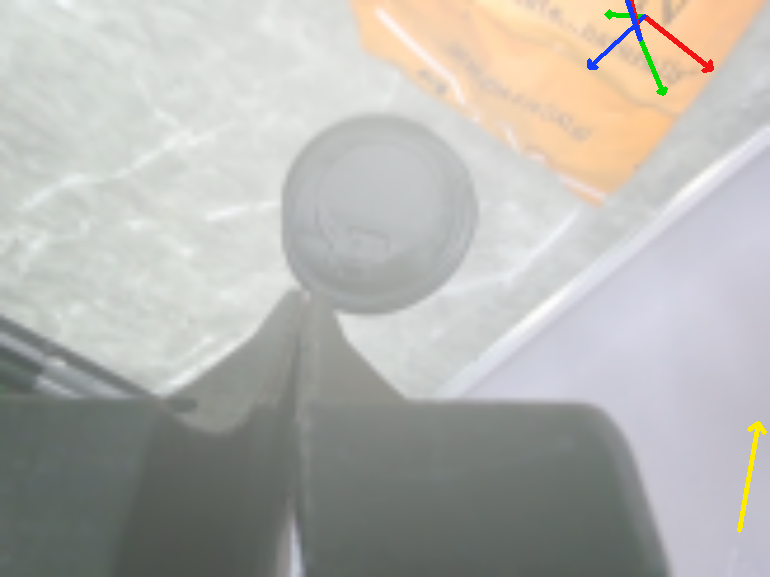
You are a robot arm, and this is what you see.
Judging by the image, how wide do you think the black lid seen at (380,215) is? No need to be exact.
I'd say 4 inches.
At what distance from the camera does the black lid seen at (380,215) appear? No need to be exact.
11 inches from the camera.
